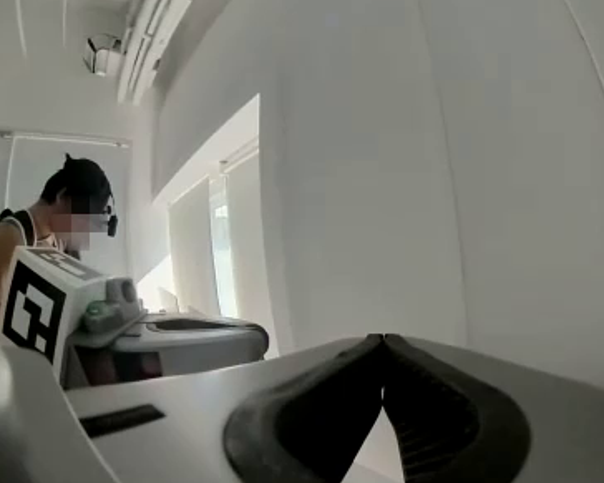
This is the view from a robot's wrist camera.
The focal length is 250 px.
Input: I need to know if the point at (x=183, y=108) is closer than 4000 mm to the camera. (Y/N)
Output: Y
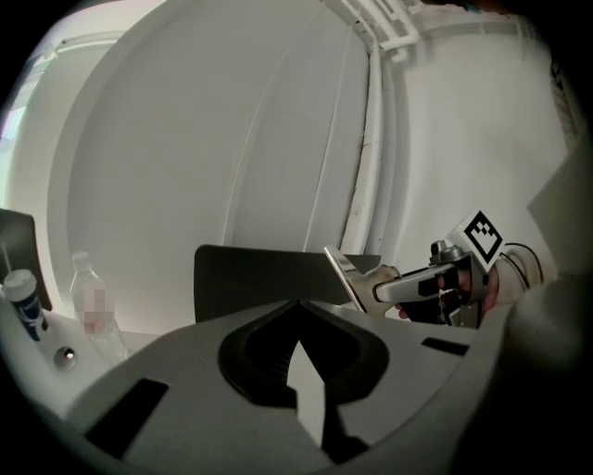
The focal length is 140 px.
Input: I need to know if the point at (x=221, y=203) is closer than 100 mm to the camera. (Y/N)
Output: N
